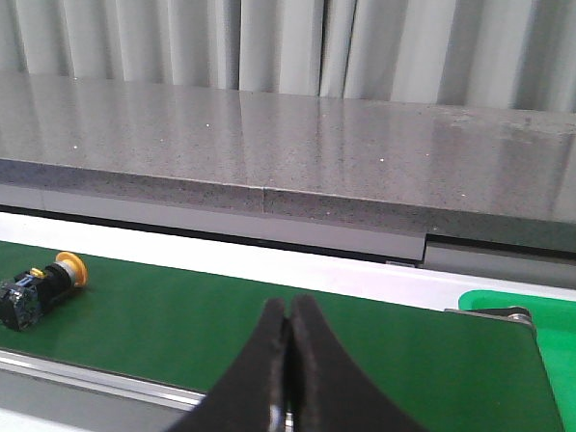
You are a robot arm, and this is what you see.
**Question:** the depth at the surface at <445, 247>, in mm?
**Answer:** Roughly 641 mm from the viewpoint.

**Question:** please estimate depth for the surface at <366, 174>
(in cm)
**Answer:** Somewhere near 70.9 cm.

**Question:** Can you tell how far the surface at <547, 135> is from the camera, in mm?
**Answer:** About 933 mm.

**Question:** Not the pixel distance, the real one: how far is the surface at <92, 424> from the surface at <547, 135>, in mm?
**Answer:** The distance is about 916 mm.

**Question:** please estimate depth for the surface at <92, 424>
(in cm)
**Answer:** Roughly 40.9 cm.

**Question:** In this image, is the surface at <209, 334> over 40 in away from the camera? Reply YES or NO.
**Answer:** NO

